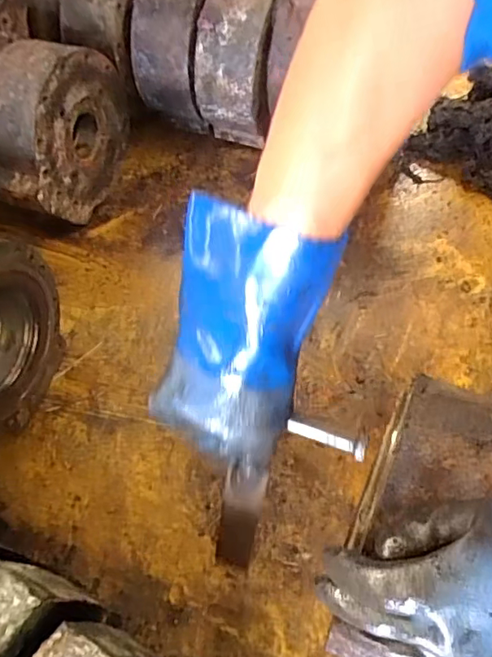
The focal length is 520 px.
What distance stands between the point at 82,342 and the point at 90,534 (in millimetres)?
240

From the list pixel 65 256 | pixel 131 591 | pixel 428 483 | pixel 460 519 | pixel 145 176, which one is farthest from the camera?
pixel 145 176

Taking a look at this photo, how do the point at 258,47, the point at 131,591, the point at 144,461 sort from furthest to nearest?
1. the point at 258,47
2. the point at 144,461
3. the point at 131,591

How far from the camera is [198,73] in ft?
2.349

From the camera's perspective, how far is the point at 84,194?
0.779 metres

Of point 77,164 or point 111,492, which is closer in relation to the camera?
point 111,492

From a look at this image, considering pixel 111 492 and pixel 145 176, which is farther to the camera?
pixel 145 176

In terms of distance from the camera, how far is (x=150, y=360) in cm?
67.8

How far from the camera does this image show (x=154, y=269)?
0.747 m

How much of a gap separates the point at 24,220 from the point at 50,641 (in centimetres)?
61.2

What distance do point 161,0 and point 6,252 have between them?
41.7 cm

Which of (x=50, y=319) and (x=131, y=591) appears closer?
(x=131, y=591)

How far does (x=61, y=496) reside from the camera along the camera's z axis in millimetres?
596

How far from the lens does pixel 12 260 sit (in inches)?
21.85

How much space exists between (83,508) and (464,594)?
1.377 ft

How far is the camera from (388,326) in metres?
0.672

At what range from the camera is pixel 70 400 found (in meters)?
0.655

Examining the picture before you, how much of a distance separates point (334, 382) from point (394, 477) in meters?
0.276

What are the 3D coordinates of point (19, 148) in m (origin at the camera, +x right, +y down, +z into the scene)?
(-0.283, -0.225, 0.659)

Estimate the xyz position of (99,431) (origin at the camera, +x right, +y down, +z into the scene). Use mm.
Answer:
(-173, 122, 633)

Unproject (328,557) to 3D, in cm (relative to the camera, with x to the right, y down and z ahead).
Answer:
(5.7, 15.7, 36.3)

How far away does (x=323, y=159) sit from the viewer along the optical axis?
27.8 centimetres

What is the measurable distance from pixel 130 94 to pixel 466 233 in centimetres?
54.5
